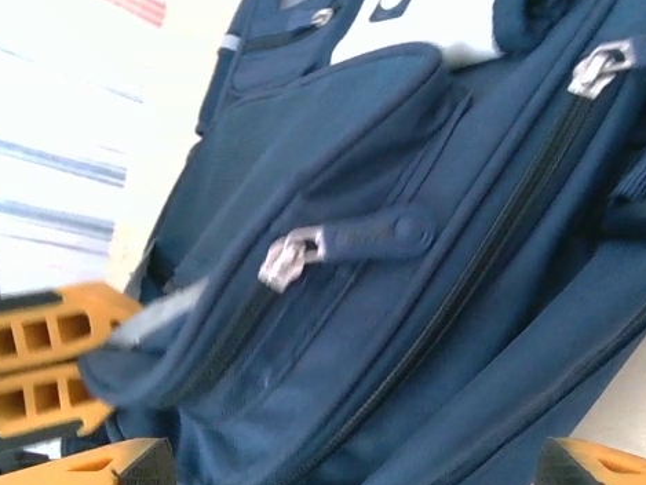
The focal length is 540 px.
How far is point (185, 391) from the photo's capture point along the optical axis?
6.70 inches

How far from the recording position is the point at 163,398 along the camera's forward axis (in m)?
0.17

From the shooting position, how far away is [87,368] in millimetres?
187

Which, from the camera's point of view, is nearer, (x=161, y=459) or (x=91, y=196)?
(x=161, y=459)

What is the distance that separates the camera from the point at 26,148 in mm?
679

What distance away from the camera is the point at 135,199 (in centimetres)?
65.9

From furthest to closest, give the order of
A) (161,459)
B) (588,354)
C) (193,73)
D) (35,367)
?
(193,73), (35,367), (588,354), (161,459)

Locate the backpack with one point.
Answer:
(437,299)

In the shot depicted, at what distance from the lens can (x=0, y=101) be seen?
2.156 ft

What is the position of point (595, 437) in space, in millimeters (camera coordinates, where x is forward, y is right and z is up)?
(207, 110, -79)

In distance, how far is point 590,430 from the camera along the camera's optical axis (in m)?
0.21

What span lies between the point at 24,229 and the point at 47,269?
5.7 centimetres

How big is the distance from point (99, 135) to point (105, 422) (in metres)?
0.61

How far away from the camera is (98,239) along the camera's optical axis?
0.74m

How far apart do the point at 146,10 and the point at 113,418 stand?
2.229ft

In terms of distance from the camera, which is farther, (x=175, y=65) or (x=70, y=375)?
(x=175, y=65)

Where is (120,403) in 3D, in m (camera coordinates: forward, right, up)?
(0.178, -0.066, -0.053)

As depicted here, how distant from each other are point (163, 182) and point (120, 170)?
17.5 cm
